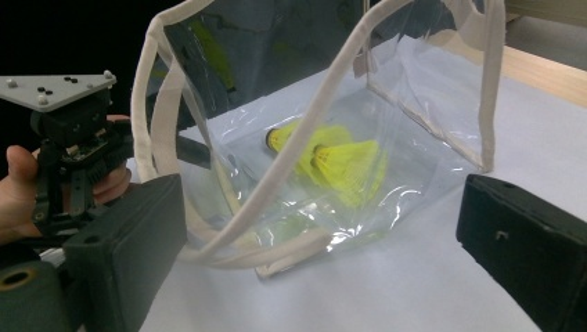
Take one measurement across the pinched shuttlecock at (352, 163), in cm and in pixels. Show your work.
Actual size: about 6.0 cm
Endpoints: (338, 145), (375, 192)
Size in the image = sqrt((375 - 338)^2 + (192 - 145)^2) = 60 px
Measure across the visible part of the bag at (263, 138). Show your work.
Actual size: about 27.3 cm
Endpoints: (134, 138), (493, 138)
Size in the image = 493 - 134 = 359 px
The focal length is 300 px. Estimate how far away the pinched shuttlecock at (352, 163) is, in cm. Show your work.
Distance = focal length * actual size / size in the image = 300 * 6.0 / 60 = 30.0 cm
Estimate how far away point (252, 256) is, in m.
0.174
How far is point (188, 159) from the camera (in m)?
0.289
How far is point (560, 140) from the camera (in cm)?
30.2
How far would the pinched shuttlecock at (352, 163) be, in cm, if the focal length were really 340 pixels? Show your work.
Distance = focal length * actual size / size in the image = 340 * 6.0 / 60 = 34.0 cm
